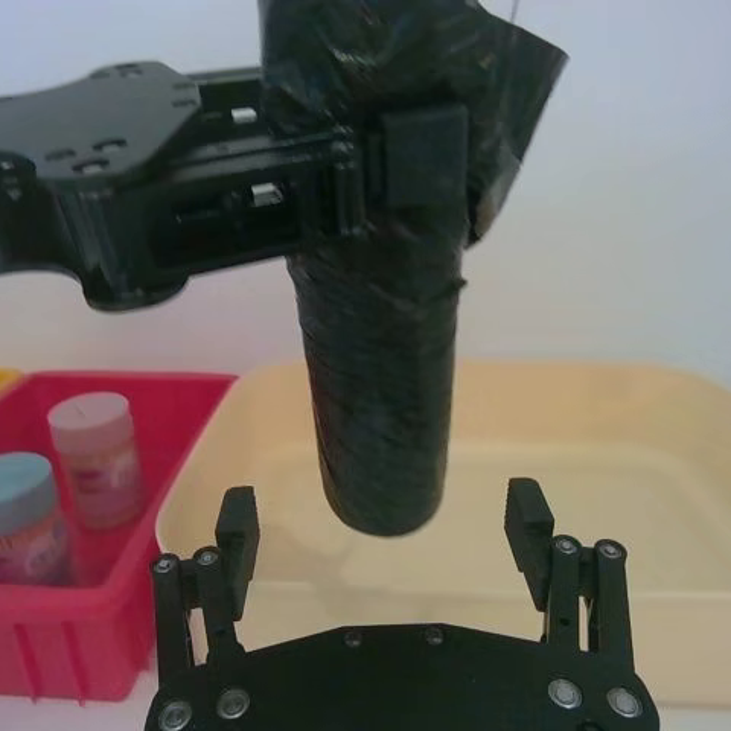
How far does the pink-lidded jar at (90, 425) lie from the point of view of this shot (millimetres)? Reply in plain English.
The z-distance from the camera to the pink-lidded jar at (90, 425) is 371 millimetres.
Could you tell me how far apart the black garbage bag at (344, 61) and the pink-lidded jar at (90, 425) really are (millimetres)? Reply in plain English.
The pink-lidded jar at (90, 425) lies at a distance from the black garbage bag at (344, 61) of about 313 millimetres.
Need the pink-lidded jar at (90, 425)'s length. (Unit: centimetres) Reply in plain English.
Based on the photo, the length of the pink-lidded jar at (90, 425) is estimated at 9.0 centimetres.
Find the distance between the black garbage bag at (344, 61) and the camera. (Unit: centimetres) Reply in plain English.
Looking through the camera, the black garbage bag at (344, 61) is about 12.3 centimetres away.
